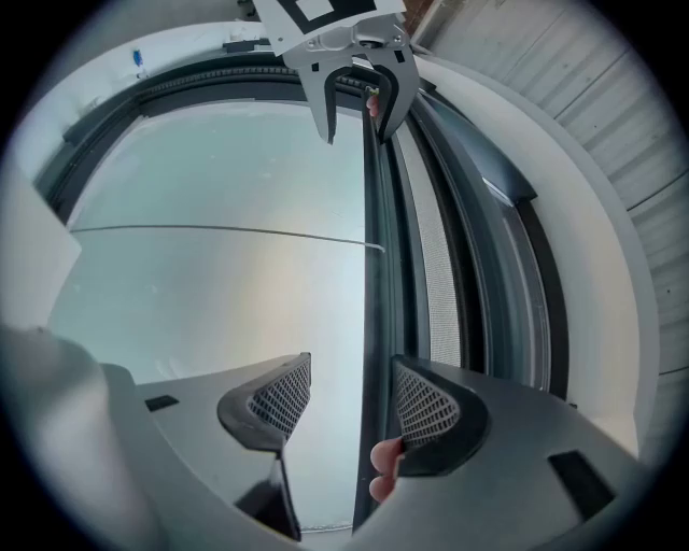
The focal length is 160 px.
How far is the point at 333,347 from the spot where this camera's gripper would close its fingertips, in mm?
53

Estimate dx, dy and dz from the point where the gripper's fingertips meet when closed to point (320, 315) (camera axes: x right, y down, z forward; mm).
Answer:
(-21, -12, 56)

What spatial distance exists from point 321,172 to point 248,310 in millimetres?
208

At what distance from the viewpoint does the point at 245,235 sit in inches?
6.59

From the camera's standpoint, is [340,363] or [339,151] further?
[339,151]

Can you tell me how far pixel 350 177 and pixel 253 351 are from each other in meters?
0.26

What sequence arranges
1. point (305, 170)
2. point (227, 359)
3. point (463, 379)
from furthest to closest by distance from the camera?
point (305, 170), point (227, 359), point (463, 379)

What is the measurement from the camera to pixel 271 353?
0.15 metres

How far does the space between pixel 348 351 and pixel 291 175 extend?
237 millimetres

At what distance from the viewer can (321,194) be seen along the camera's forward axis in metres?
0.20

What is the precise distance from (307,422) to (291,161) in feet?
1.10

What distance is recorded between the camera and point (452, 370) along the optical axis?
0.07 m

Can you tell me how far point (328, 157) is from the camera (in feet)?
0.75

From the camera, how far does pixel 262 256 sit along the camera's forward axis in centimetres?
16.6

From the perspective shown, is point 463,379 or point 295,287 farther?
point 295,287

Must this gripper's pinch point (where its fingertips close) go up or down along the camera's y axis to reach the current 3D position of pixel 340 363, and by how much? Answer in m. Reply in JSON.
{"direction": "down", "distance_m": 0.035}

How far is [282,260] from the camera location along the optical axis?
0.556 ft

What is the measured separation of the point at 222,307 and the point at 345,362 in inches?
5.48

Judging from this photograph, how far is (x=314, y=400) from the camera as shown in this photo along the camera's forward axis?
13.4 centimetres

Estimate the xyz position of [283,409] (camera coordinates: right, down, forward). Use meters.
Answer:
(-0.035, 0.073, 0.071)

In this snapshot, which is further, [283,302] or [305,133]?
[305,133]

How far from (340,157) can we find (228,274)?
0.788ft

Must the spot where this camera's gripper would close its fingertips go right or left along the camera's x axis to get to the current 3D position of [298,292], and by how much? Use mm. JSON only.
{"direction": "left", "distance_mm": 44}

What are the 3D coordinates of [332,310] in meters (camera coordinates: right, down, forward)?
(-0.016, 0.036, 0.166)

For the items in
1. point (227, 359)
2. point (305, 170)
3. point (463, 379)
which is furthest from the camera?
point (305, 170)

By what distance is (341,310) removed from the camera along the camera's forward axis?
168 millimetres

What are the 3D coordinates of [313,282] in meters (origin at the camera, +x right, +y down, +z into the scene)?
(-0.036, 0.007, 0.170)
